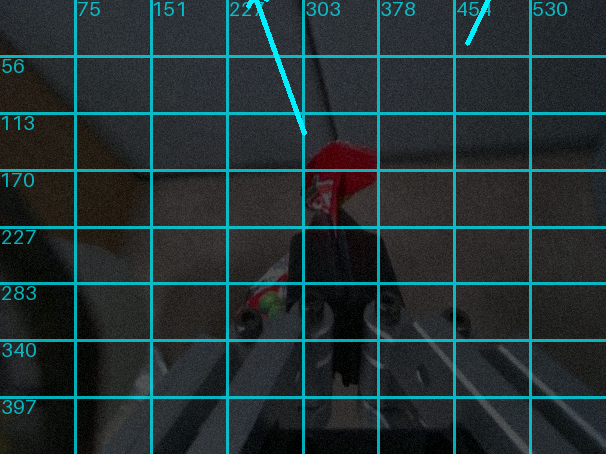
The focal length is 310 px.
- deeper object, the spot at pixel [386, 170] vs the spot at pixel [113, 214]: The spot at pixel [113, 214]
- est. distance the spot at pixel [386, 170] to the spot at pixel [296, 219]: 18.4 centimetres
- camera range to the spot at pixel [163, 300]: 60.6 centimetres
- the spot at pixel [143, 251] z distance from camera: 65.9 centimetres
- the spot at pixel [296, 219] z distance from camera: 59.6 centimetres
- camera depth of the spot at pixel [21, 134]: 58.6 centimetres
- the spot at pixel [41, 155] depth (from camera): 61.5 centimetres
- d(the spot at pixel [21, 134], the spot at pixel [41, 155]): 4.1 centimetres
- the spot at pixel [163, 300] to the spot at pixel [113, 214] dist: 25.4 centimetres
